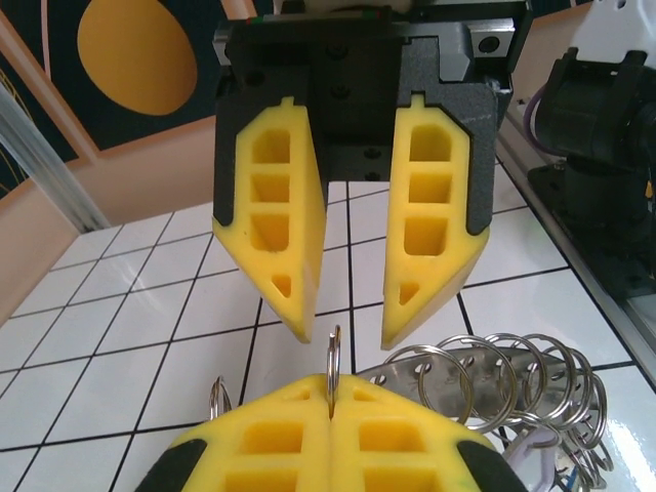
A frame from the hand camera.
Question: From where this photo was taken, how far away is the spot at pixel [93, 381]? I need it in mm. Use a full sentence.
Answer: Relative to the camera, the spot at pixel [93, 381] sits at a depth of 419 mm.

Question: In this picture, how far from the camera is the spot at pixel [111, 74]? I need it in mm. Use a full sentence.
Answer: From where the picture was taken, the spot at pixel [111, 74] is about 636 mm away.

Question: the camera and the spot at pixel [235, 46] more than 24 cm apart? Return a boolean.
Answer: false

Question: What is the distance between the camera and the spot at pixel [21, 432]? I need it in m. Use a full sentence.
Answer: Seen from the camera, the spot at pixel [21, 432] lies at a depth of 0.393 m.

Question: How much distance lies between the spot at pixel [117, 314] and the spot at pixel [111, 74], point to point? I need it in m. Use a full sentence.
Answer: The straight-line distance between the spot at pixel [117, 314] and the spot at pixel [111, 74] is 0.390 m.

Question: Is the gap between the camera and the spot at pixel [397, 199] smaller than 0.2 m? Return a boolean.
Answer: true

